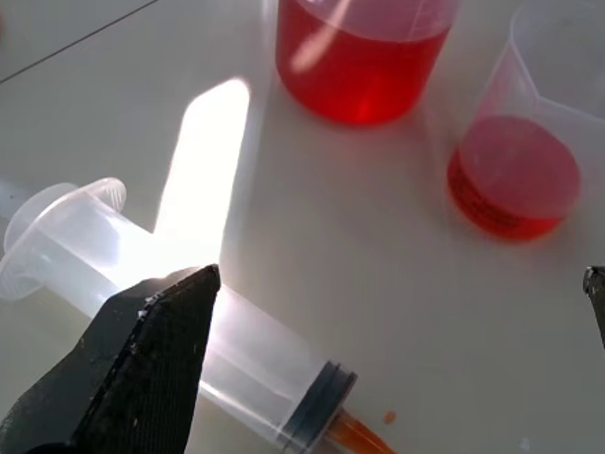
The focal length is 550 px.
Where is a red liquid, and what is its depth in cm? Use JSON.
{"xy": [360, 39], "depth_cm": 25.0}
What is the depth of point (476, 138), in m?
0.254
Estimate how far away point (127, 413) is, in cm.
6.4
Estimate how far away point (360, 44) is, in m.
0.252
